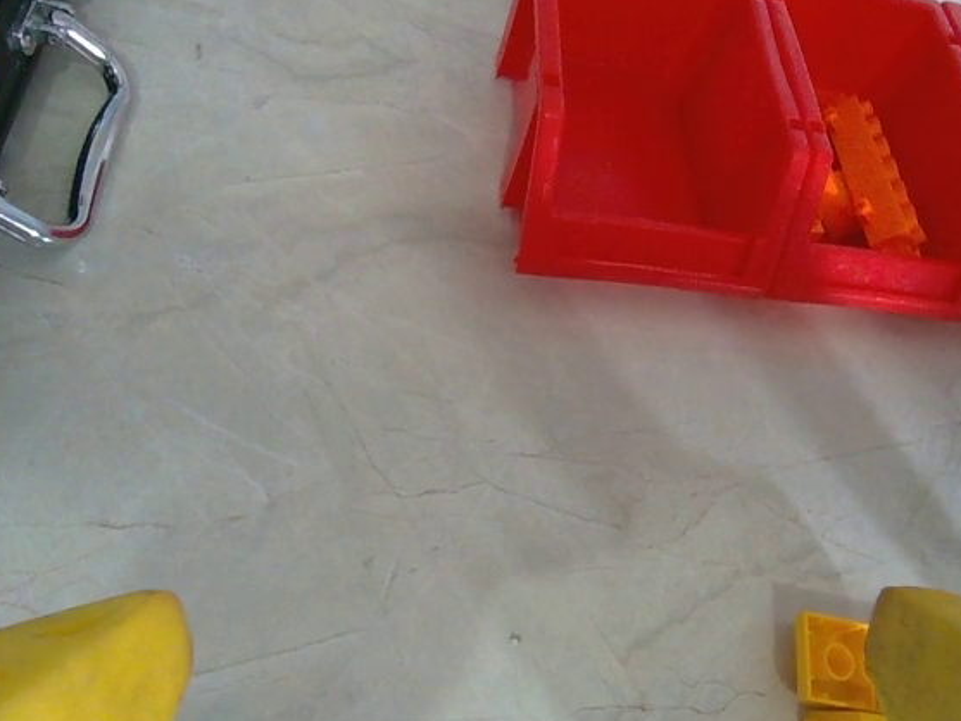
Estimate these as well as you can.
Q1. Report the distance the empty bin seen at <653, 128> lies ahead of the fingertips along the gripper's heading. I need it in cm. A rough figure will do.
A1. 33 cm.

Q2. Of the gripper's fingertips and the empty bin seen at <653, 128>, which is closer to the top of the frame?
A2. The empty bin seen at <653, 128>.

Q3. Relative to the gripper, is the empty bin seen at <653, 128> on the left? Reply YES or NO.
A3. NO.

